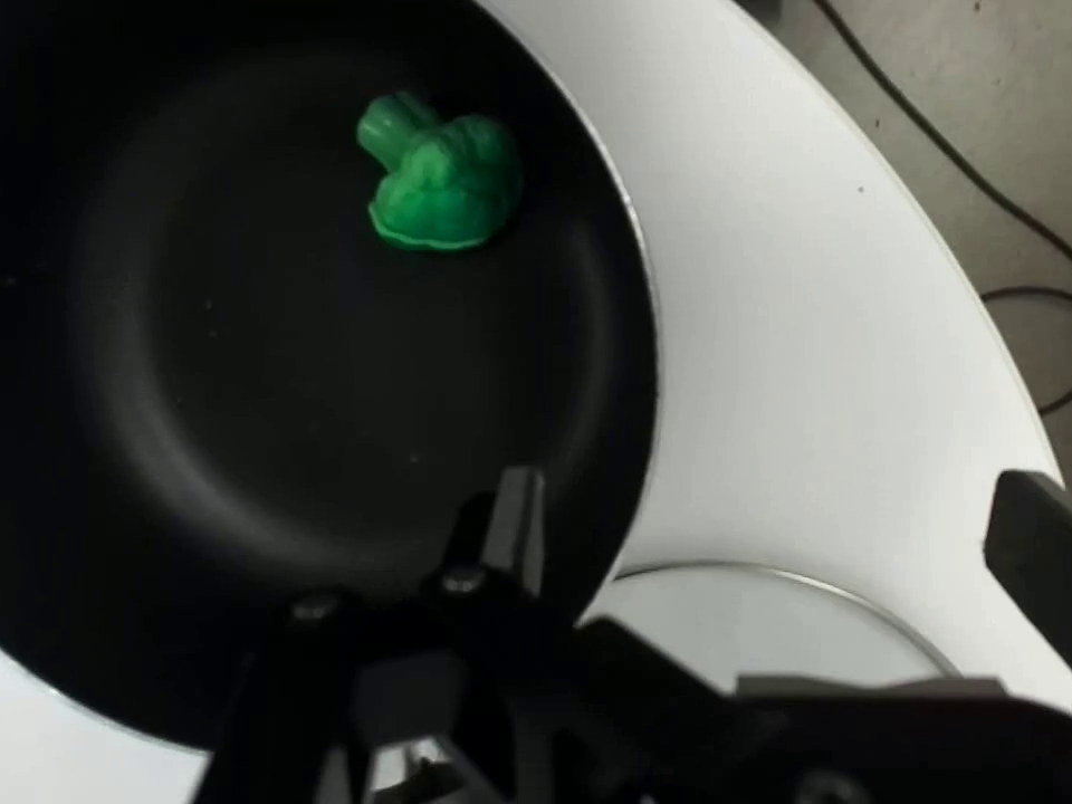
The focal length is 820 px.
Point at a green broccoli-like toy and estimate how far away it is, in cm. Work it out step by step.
Position in the image: (446, 191)
Opposite edges: (431, 108), (454, 251)
Span in the image = sqrt((454 - 431)^2 + (251 - 108)^2) = 145 px
True span: about 4.9 cm
Distance from the camera = focal length * true span / span in the image = 820 * 4.9 / 145 = 27.7 cm
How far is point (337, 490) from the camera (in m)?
0.334
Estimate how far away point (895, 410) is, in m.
0.319
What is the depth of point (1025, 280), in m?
1.040
